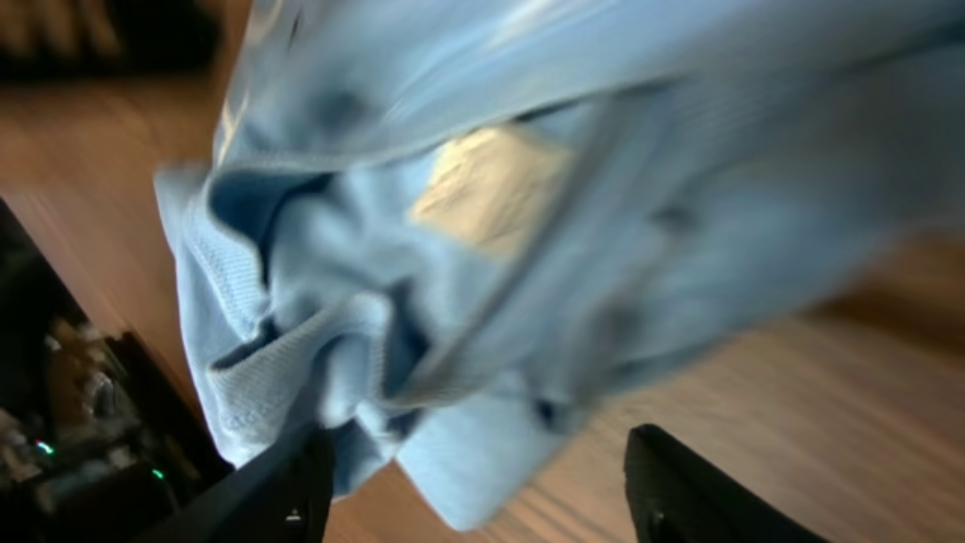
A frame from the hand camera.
forward distance from the jaw tips along the tool axis to the cloth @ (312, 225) = 6.3 cm
the tag forward offset from the jaw tips along the tool axis = 3.6 cm
gripper-frame in-plane TCP move to the tag = 0.1 cm to the right and 4.6 cm up
